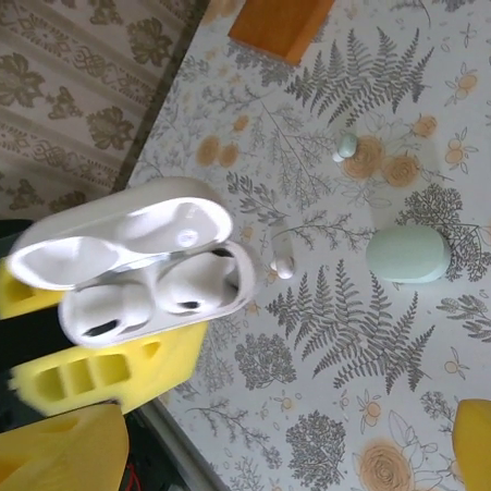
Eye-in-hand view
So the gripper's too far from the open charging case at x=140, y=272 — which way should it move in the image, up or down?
Up
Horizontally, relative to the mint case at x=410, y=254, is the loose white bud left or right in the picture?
Left
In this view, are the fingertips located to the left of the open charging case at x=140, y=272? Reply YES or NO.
NO
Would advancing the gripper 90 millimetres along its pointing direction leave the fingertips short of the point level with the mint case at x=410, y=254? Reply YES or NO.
YES
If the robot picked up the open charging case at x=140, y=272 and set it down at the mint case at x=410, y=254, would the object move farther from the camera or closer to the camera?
Farther
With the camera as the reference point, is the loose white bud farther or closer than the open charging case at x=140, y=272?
Farther
